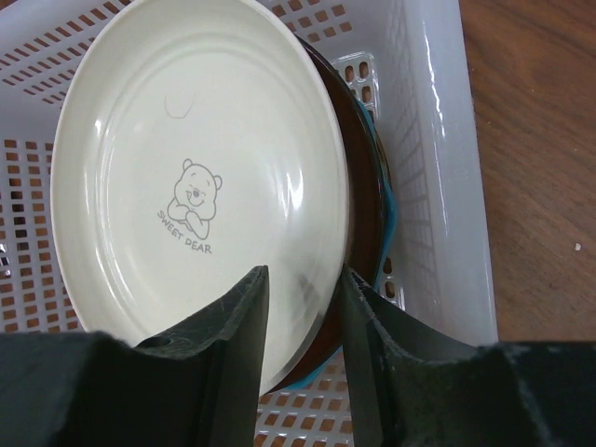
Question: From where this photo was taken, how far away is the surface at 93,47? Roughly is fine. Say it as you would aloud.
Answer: nineteen centimetres

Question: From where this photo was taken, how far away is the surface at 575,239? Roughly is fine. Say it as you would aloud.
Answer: twenty centimetres

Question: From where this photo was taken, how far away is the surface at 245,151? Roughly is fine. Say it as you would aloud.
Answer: eighteen centimetres

